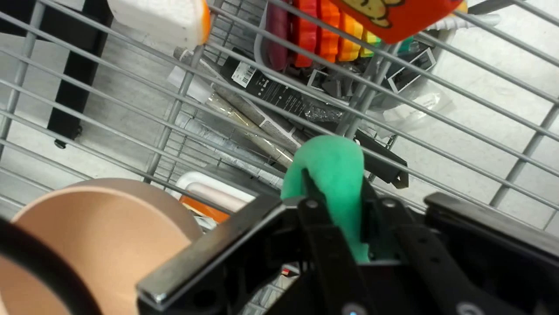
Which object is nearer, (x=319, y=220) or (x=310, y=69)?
(x=319, y=220)

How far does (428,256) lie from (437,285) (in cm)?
1.5

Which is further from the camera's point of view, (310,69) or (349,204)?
(310,69)

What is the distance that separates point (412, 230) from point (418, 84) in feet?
2.067

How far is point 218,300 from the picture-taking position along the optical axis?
3.39 inches

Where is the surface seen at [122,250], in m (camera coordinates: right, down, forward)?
(-0.109, 0.065, 0.224)

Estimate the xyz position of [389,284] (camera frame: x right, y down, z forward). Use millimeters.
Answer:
(30, 35, 88)

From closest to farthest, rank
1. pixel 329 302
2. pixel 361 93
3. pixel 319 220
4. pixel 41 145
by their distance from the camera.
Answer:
pixel 329 302
pixel 319 220
pixel 361 93
pixel 41 145

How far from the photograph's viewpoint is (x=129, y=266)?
0.227 meters

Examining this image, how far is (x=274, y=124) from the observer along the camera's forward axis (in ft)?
2.432

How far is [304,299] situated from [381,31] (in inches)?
5.79

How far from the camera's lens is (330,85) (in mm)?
666

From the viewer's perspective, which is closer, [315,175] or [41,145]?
[315,175]

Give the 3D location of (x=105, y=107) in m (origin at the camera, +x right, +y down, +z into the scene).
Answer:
(-0.502, -0.147, 0.925)

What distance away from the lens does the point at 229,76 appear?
66.9cm

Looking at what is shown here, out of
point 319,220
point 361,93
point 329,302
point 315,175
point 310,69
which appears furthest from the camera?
point 310,69

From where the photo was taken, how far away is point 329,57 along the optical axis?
575 mm

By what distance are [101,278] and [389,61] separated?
0.803 ft

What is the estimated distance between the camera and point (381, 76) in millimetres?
210

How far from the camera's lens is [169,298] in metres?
0.081

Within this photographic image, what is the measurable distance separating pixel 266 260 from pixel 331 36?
1.654 feet

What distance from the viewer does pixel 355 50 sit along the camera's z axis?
0.565 metres

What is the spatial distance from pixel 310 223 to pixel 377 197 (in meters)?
0.038
